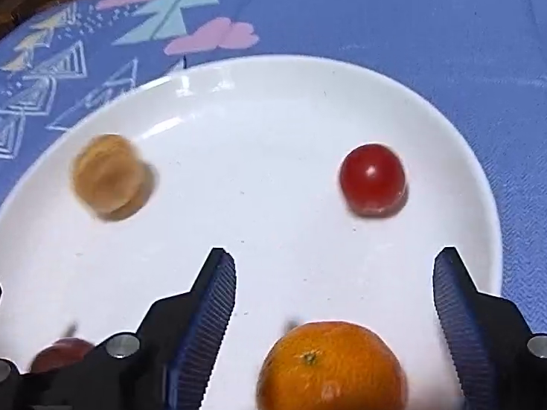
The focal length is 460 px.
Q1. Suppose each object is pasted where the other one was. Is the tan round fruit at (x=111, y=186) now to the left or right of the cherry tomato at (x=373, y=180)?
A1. Right.

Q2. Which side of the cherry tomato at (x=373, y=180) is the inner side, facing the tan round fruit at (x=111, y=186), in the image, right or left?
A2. Left.

